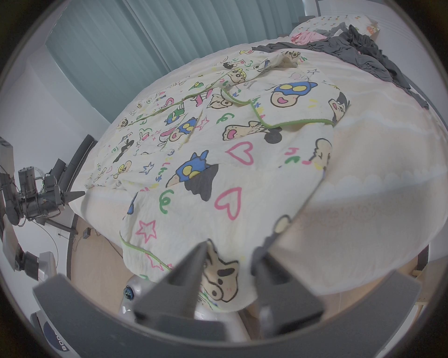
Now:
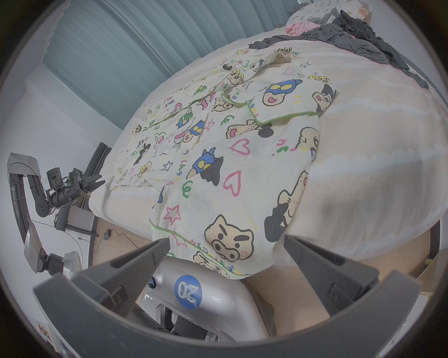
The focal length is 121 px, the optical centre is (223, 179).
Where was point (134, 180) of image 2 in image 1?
[110, 181]
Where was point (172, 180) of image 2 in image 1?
[148, 186]
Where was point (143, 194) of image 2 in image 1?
[118, 199]
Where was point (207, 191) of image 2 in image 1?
[193, 207]
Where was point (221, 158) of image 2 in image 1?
[215, 166]
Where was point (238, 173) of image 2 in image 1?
[239, 190]
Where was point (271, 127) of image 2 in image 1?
[281, 132]
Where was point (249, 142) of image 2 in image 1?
[252, 148]
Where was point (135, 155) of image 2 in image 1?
[116, 152]
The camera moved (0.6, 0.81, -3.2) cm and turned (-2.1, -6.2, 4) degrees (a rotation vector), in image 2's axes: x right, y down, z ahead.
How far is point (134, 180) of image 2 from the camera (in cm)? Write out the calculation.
Match in image 1: (110, 181)
Lens distortion: too large to triangulate
Depth by eye ≈ 23.4 cm
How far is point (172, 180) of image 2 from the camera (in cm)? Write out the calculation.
Match in image 1: (148, 186)
Lens distortion: too large to triangulate
Depth by eye ≈ 16.7 cm
